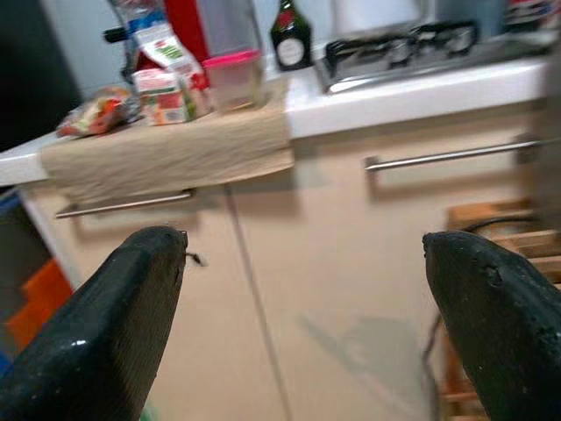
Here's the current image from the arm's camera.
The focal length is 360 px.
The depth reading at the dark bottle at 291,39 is 30.3 in.
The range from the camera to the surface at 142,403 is 2.9 in.
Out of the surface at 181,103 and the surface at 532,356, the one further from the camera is the surface at 181,103.
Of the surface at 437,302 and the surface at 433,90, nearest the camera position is the surface at 437,302.
